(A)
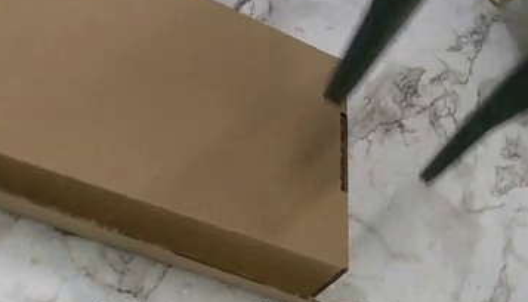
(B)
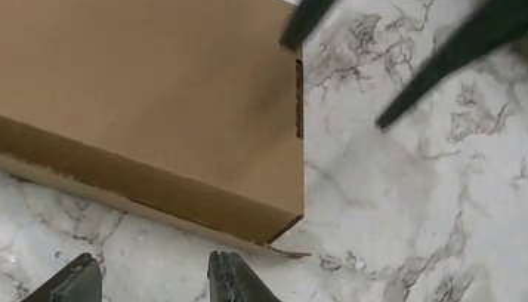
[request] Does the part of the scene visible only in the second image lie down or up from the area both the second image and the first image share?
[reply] Down
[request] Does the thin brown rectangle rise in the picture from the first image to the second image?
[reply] Yes
